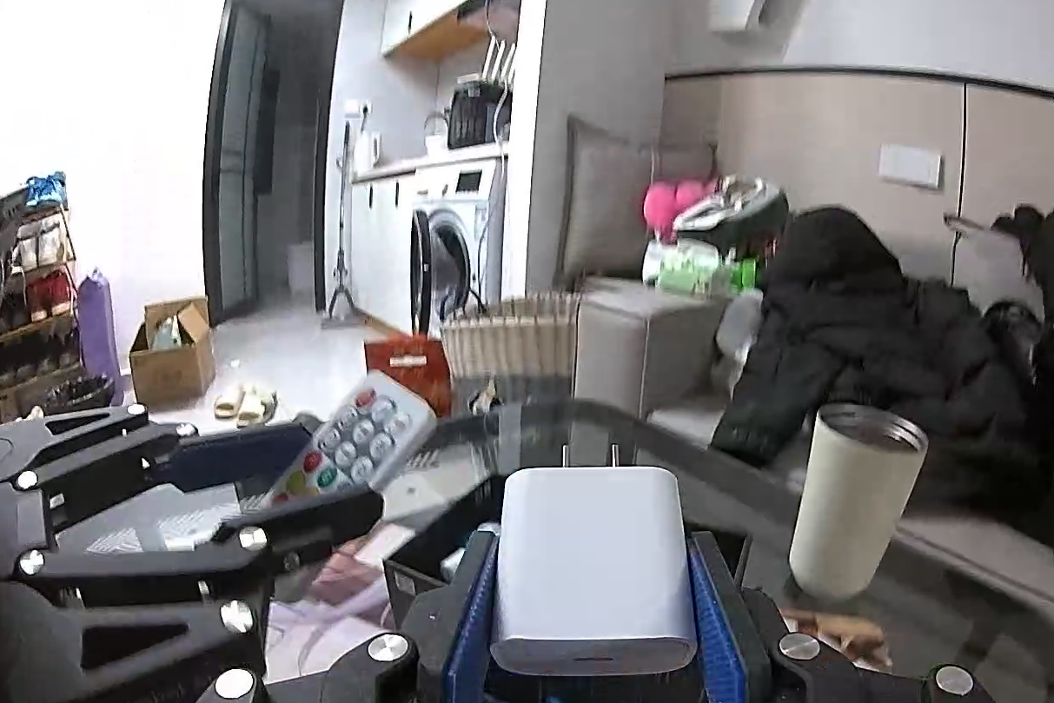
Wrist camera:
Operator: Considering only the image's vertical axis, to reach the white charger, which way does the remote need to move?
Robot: down
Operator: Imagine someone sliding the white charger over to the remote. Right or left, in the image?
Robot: left
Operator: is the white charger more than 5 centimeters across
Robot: nope
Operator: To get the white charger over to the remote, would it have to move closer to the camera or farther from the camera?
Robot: farther
